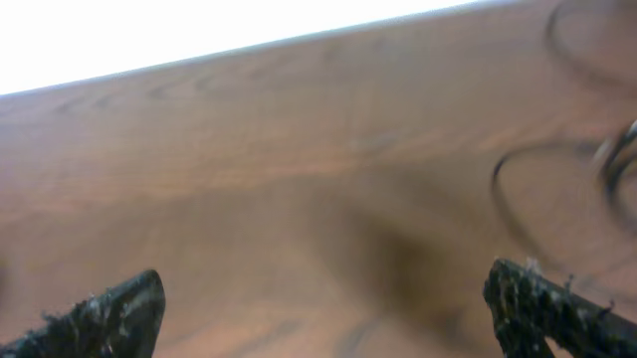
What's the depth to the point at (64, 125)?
59.3 cm
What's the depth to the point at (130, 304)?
7.9 cm
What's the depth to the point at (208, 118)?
53.2 cm
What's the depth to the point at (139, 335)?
8.5 cm
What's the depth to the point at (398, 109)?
47.0 cm
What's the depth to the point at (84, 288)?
38.3 cm
